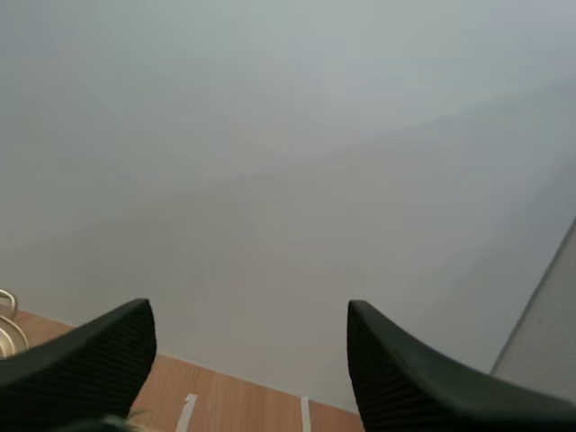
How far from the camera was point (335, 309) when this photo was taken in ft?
1.664

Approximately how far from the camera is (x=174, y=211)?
0.467m

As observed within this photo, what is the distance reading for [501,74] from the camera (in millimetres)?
421

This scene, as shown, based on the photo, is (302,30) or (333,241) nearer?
(302,30)

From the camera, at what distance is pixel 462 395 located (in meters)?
0.058

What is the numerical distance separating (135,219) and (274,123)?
0.739 ft

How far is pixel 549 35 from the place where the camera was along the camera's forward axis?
1.351 ft

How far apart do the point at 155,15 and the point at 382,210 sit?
36.6cm

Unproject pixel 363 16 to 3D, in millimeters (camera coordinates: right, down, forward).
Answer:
(84, -236, 406)

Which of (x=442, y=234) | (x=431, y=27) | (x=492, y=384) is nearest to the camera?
(x=492, y=384)

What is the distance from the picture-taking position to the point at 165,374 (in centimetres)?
47.6

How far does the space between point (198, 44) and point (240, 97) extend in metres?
0.078

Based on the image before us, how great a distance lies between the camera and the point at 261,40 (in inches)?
16.29

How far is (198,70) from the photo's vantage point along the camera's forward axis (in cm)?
42.2

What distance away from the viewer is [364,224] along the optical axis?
0.476 meters

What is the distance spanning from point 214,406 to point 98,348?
433 millimetres

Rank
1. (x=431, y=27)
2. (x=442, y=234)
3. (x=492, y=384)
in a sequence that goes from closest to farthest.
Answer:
(x=492, y=384)
(x=431, y=27)
(x=442, y=234)

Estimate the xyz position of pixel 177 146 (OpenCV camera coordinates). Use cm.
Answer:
(-14.4, -9.3, 44.6)

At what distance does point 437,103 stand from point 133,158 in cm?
39.0

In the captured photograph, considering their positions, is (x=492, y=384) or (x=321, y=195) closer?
(x=492, y=384)

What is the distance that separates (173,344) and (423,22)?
53.7 centimetres

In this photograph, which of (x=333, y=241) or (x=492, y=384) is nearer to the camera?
(x=492, y=384)

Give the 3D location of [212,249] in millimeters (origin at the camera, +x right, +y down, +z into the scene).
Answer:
(-107, 42, 481)
